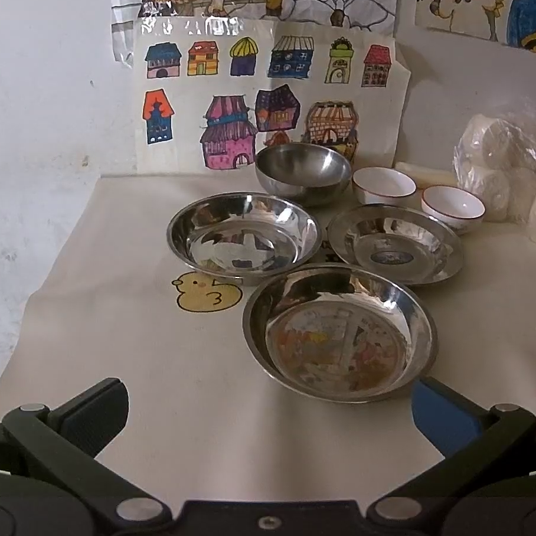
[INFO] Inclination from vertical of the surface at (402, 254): 90°
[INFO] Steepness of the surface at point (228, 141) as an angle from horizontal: 88°
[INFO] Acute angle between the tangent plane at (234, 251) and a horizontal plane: 1°
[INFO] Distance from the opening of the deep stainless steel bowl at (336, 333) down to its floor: 0.8 in
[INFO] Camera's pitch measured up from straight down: 51°
